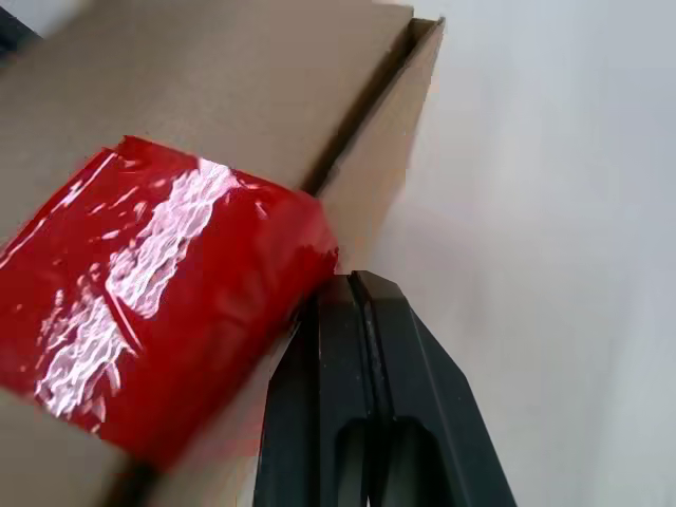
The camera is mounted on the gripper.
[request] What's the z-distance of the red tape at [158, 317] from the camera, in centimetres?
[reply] It's roughly 6.2 cm from the lens.
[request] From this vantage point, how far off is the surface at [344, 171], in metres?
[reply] Maybe 0.081 m.
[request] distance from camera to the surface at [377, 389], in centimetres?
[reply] Maybe 6.0 cm.
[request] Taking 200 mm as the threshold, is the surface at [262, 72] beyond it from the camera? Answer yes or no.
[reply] No.
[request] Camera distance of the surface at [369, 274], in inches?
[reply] About 3.3 in from the camera.
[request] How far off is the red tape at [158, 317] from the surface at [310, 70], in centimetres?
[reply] Somewhere around 6.0 cm.
